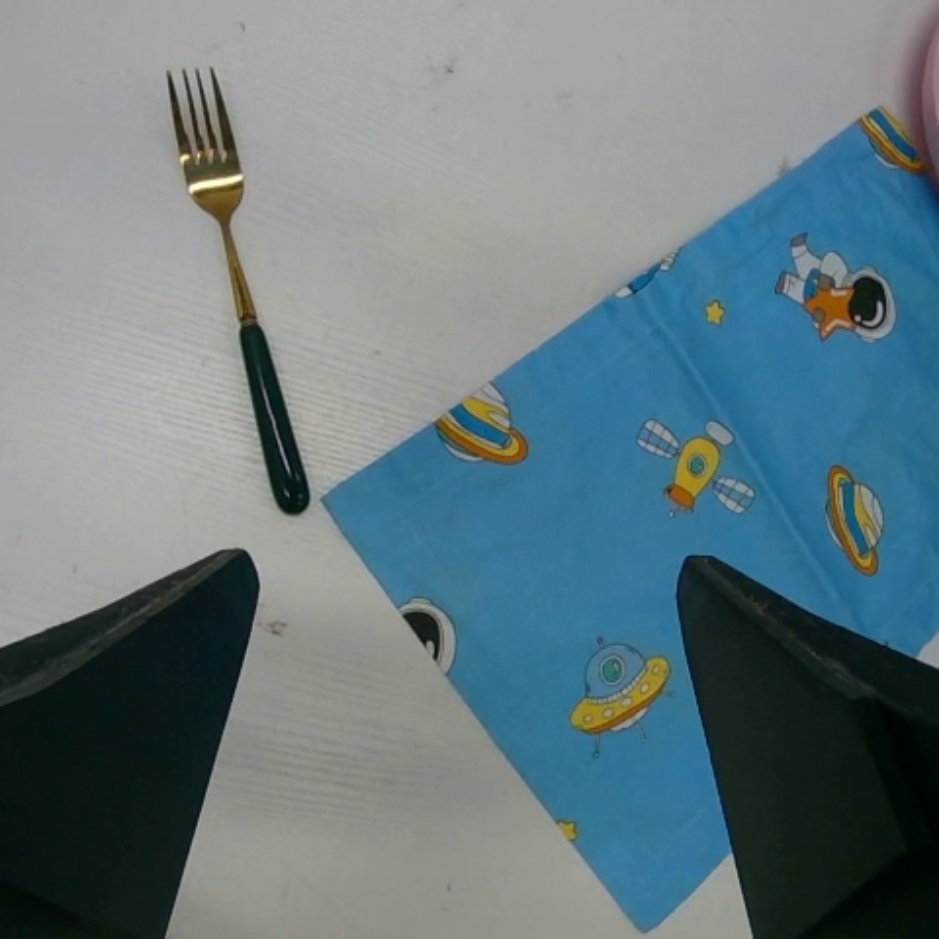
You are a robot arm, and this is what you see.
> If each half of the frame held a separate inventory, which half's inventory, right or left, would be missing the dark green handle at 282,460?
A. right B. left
A.
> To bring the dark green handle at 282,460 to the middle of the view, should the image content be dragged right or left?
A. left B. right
B.
